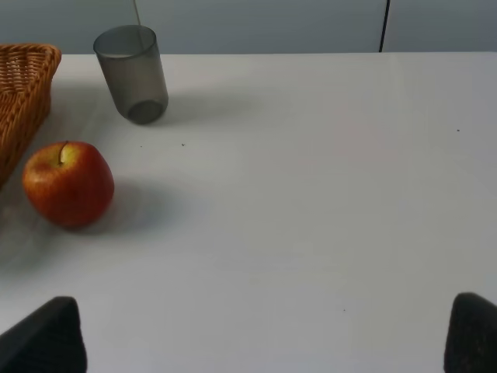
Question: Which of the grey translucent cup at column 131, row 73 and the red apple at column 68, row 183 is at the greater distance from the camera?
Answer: Probably the grey translucent cup.

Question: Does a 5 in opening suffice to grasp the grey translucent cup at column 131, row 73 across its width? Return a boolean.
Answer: True

